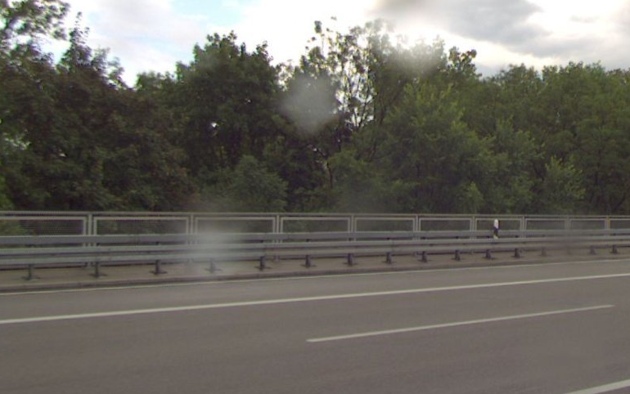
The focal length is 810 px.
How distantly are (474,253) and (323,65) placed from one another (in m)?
17.4

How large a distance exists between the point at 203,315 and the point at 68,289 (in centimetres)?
483

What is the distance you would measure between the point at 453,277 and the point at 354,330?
855cm

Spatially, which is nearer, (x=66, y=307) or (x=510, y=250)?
(x=66, y=307)

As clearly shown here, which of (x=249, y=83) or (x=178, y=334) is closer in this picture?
(x=178, y=334)

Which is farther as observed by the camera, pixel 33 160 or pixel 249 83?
pixel 249 83

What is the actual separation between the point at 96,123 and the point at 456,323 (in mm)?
20078

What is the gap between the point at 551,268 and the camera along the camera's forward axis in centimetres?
2079

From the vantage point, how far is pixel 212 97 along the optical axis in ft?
156

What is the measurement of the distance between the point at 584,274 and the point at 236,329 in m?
11.4

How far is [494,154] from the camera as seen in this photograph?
3478 centimetres

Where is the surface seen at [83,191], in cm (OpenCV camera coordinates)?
(-642, -12, 2354)

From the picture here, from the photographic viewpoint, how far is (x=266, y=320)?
1114cm

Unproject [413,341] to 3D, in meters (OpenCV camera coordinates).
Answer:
(1.14, 1.59, 9.20)

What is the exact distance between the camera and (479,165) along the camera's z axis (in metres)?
30.3

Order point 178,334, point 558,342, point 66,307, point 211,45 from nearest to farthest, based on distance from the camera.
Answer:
point 558,342
point 178,334
point 66,307
point 211,45

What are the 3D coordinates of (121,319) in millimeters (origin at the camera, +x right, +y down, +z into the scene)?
(-2621, 1621, 11490)

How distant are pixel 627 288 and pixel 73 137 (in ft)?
55.9

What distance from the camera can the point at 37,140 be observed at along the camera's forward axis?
29.3m

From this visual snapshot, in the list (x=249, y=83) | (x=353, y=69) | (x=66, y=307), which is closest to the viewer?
(x=66, y=307)

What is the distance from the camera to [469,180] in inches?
1182

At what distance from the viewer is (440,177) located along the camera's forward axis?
3040 centimetres

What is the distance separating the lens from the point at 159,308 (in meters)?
12.5
